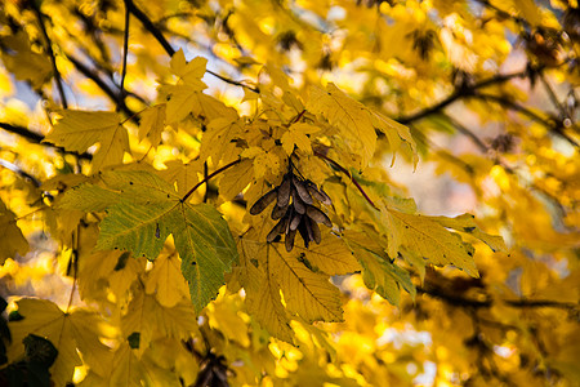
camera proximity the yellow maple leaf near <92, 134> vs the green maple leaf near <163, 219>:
the green maple leaf
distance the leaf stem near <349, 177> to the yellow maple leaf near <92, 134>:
242 millimetres
